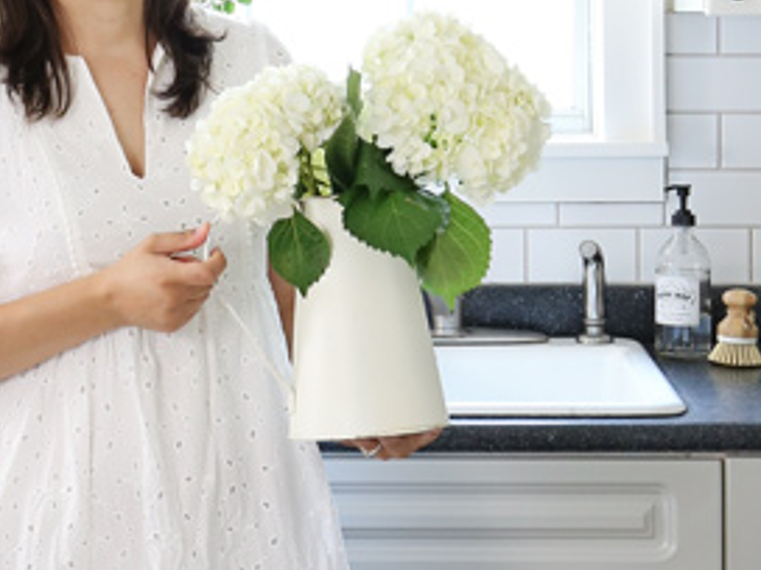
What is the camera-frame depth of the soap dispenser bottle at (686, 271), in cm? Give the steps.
Opposite edges: (683, 184), (683, 358)
Real size across the view ≈ 24.9 cm
Apparent size = 358 − 184 = 174 px
Focal length ≈ 2310 px
Distance from the camera = focal length × real size / apparent size = 2310 × 24.9 / 174 = 330.6 cm
